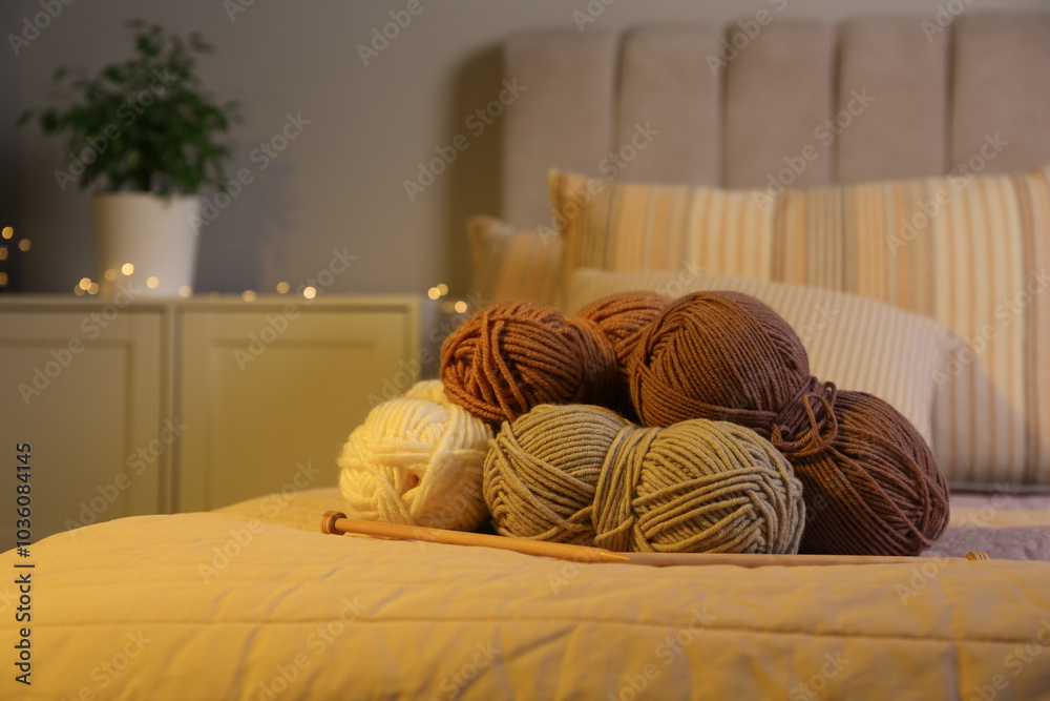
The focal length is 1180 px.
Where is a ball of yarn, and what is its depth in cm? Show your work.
Pixel: (795, 418)
Edge pixels: (659, 317), (940, 532)
Apparent size = sqrt((940 - 659)^2 + (532 - 317)^2) = 354 px
Real size: about 19.7 cm
Distance from the camera = focal length * real size / apparent size = 1180 * 19.7 / 354 = 65.7 cm
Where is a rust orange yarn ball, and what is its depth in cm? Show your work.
Pixel: (544, 355)
Edge pixels: (441, 378), (666, 303)
Apparent size = sqrt((666 - 441)^2 + (378 - 303)^2) = 237 px
Real size: about 14.2 cm
Distance from the camera = focal length * real size / apparent size = 1180 * 14.2 / 237 = 70.7 cm
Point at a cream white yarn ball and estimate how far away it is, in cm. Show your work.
Pixel: (417, 462)
Edge pixels: (339, 478), (487, 448)
Apparent size = sqrt((487 - 339)^2 + (478 - 448)^2) = 151 px
Real size: about 8.6 cm
Distance from the camera = focal length * real size / apparent size = 1180 * 8.6 / 151 = 67.2 cm
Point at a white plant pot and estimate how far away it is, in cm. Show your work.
Pixel: (146, 242)
Edge pixels: (91, 202), (192, 276)
Apparent size = sqrt((192 - 91)^2 + (276 - 202)^2) = 125 px
Real size: about 14.1 cm
Distance from the camera = focal length * real size / apparent size = 1180 * 14.1 / 125 = 133.1 cm
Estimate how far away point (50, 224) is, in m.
1.551
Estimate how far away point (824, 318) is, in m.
0.849
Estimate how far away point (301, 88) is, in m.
1.478
